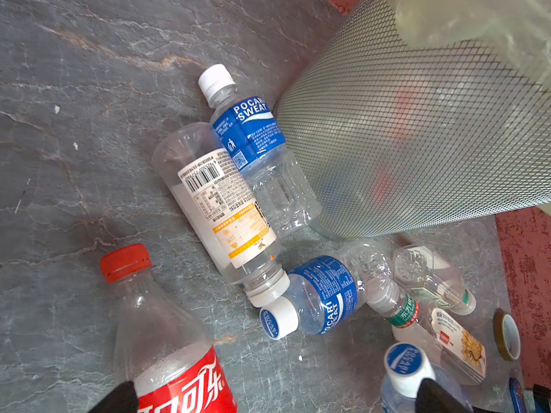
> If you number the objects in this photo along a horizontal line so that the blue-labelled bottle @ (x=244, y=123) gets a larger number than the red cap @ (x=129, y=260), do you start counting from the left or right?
left
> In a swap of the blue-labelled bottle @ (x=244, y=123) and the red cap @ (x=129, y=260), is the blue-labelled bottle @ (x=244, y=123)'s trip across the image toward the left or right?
left
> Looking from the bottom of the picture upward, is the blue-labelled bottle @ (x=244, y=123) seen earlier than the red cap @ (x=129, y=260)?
no
